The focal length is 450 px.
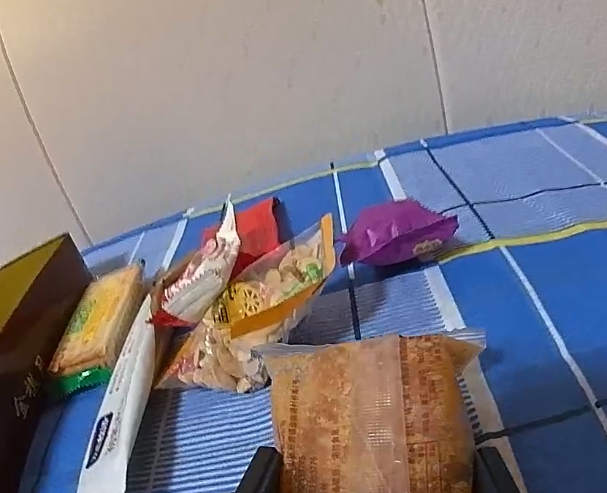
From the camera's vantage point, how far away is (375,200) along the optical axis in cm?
30.5

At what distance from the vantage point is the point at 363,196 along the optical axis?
31.5 centimetres

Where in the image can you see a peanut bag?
[253, 331]

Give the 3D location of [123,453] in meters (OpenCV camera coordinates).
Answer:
(-0.073, 0.075, 0.151)

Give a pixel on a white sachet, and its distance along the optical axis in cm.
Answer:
[122, 411], 17.7 cm

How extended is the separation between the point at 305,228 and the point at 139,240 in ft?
0.55

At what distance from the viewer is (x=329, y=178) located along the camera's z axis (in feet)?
1.18

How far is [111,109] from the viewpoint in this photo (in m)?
0.40

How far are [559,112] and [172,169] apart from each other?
0.40 metres

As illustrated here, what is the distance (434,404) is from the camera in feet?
0.35

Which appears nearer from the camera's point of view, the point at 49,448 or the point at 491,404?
the point at 491,404

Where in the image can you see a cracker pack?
(96,331)

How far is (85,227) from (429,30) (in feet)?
1.32

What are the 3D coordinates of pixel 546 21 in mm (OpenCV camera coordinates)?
(223, -238, 362)

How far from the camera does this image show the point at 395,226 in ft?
0.68

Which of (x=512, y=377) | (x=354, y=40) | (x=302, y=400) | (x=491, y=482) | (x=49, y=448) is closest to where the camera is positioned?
(x=491, y=482)

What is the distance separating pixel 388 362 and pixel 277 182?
0.28 m

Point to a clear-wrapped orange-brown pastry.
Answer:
(378,453)

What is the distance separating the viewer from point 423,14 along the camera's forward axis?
14.48 inches

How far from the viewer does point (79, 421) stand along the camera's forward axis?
20.7 centimetres

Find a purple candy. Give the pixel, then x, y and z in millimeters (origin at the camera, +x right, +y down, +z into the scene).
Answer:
(397, 232), at (43, -7, 205)

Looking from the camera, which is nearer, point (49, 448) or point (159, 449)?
point (159, 449)
